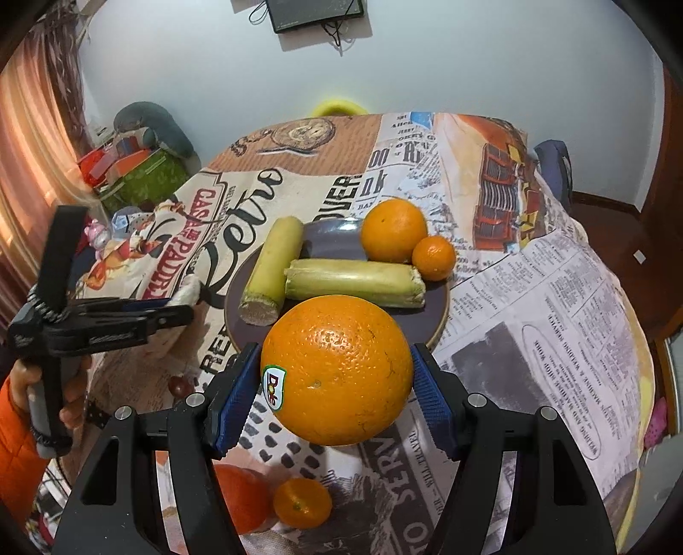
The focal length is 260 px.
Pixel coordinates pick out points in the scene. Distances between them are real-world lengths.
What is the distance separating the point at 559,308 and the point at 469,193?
17.9cm

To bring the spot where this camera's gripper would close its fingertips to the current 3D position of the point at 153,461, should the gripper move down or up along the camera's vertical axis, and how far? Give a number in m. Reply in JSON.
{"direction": "down", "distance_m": 0.020}

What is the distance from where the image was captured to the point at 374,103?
3.321 feet

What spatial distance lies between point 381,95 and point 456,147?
35.81 inches

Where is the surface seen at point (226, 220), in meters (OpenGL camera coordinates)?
(-0.152, 0.090, -0.348)

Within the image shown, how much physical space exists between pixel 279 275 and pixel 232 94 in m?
1.350

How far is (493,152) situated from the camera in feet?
1.063

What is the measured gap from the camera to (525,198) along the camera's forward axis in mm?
274

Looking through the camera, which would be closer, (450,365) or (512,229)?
(450,365)

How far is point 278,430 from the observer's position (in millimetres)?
160

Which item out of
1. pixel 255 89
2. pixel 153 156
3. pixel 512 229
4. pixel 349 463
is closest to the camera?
pixel 349 463

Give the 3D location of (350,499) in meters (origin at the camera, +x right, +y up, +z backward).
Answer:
(0.011, -0.135, -0.124)

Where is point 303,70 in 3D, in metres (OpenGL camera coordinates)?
(-0.137, 0.979, -0.924)

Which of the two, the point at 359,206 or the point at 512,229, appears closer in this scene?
the point at 512,229

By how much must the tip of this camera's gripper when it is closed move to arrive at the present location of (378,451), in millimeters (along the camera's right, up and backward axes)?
(28, -71, -13)

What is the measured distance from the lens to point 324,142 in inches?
17.85

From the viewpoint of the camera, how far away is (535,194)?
0.909 ft

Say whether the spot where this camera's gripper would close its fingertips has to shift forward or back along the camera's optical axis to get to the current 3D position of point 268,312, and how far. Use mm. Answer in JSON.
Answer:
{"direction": "forward", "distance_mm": 76}

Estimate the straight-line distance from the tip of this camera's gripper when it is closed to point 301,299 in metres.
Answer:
0.095

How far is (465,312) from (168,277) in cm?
34.9

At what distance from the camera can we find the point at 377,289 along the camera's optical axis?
0.197m

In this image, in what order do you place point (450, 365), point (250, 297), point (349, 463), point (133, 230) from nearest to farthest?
point (349, 463) → point (450, 365) → point (250, 297) → point (133, 230)

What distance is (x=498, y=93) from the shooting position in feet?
2.631

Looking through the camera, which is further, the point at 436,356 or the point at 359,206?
the point at 359,206

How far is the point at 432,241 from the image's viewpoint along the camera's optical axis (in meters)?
0.200

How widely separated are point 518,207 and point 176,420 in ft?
1.243

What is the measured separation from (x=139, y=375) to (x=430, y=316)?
0.286 m
